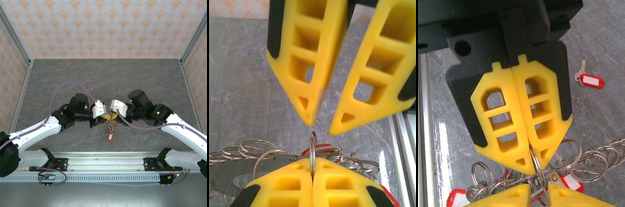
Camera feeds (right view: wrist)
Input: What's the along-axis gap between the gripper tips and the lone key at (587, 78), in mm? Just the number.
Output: 285
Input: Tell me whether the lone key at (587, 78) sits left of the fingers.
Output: No
